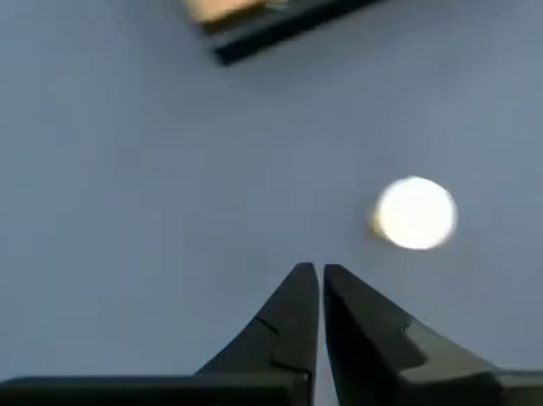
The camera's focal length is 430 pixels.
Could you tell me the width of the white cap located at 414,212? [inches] Approximately 1.1in.
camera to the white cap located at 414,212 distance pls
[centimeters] Approximately 15.2cm.
